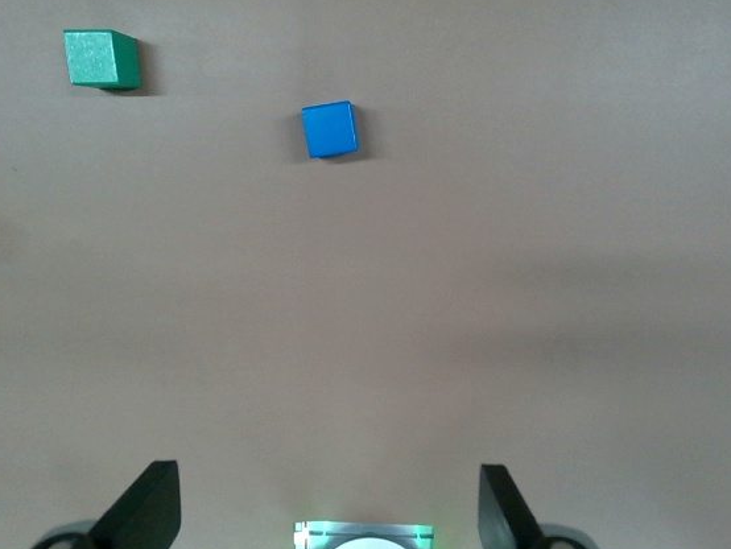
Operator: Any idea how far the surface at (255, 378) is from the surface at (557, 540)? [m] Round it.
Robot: Roughly 0.57m.
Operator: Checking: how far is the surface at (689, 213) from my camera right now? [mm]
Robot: 578mm, roughly.
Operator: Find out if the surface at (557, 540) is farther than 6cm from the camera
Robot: Yes.
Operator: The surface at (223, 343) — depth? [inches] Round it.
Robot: Around 25in.
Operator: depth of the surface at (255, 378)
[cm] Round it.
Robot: 64cm from the camera.
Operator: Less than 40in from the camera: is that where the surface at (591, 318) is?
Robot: Yes.
